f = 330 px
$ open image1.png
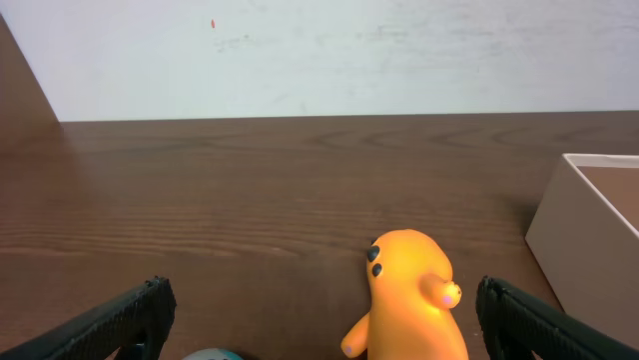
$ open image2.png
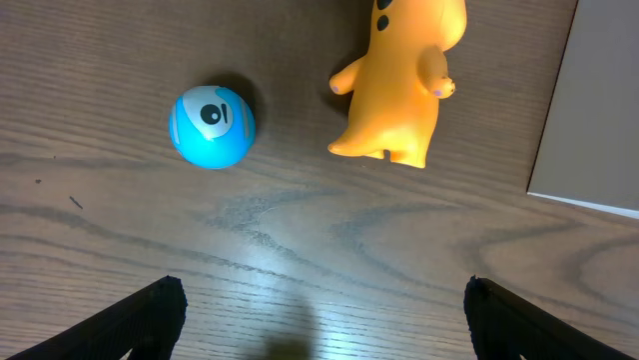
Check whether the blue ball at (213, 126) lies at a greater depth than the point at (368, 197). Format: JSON {"estimate": false}
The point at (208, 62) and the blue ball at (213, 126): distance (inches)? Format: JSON {"estimate_in": 3.3}
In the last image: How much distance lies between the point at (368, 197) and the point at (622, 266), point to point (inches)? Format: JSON {"estimate_in": 9.6}
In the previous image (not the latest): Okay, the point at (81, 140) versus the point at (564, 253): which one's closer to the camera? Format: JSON {"estimate": "point at (564, 253)"}
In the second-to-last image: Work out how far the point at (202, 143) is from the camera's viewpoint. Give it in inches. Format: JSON {"estimate_in": 21.0}
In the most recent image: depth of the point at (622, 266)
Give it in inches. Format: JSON {"estimate_in": 11.5}
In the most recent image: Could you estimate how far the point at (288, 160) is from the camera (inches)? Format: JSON {"estimate_in": 10.6}
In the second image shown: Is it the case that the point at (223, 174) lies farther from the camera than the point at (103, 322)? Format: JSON {"estimate": true}
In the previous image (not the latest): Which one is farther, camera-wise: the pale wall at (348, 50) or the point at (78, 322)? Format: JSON {"estimate": "pale wall at (348, 50)"}
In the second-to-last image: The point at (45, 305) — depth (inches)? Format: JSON {"estimate_in": 11.2}
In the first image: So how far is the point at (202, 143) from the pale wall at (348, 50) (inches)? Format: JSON {"estimate_in": 11.3}
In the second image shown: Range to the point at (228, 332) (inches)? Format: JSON {"estimate_in": 11.0}
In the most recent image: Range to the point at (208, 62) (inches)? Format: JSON {"estimate_in": 10.2}
